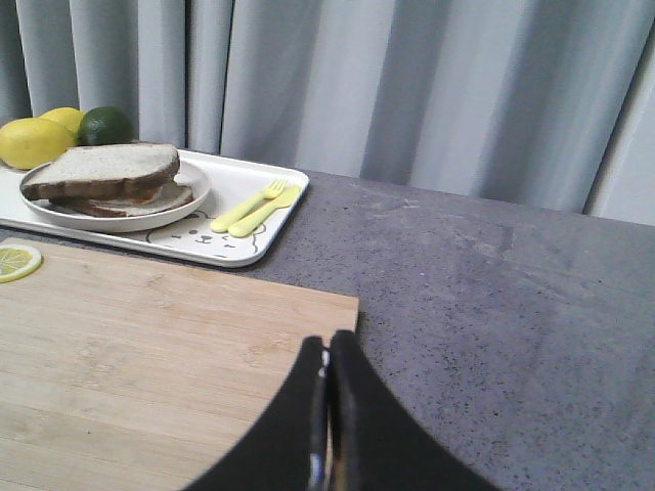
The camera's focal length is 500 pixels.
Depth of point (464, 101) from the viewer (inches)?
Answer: 28.2 in
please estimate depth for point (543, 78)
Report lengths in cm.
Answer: 69.5 cm
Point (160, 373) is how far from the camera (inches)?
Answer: 13.2 in
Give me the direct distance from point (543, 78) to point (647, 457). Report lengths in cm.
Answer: 51.6 cm
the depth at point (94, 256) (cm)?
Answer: 45.4 cm
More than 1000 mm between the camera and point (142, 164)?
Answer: No
